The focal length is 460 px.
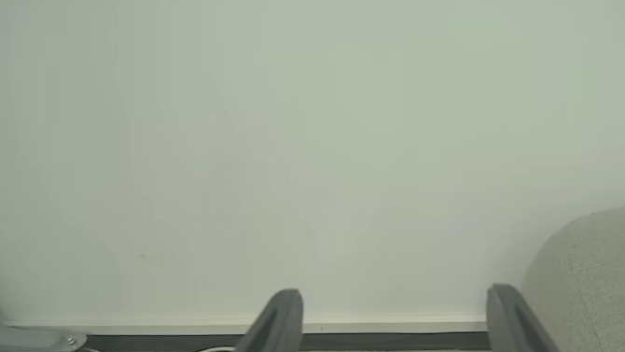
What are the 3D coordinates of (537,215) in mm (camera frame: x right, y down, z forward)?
(305, 49, 595)

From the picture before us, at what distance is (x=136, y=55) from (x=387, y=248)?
0.408m

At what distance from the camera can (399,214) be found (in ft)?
2.121

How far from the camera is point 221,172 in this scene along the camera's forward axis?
2.234 feet

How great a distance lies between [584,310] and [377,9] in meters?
0.380

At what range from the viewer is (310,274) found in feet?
2.417

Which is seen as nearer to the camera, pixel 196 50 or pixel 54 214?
pixel 196 50

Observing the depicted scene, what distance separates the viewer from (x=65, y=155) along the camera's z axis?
2.386 ft

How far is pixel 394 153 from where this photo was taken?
1.990 ft

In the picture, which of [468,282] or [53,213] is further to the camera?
[53,213]

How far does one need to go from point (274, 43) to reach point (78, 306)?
634mm

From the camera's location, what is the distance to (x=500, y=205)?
602mm

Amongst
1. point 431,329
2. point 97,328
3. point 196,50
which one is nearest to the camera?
point 196,50

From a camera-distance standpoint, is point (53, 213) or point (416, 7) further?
point (53, 213)

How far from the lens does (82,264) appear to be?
83.2cm

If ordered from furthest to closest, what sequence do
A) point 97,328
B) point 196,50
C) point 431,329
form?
point 97,328 → point 431,329 → point 196,50

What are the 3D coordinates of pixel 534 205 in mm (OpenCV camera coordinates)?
(296, 36, 590)

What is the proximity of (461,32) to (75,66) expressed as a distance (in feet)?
1.570

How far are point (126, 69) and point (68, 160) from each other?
185mm

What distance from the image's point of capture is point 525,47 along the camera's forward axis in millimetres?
510

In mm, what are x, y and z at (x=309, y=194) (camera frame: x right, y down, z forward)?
(-6, 26, 666)

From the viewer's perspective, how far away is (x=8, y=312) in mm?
939

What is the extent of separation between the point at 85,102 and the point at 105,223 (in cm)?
19.7
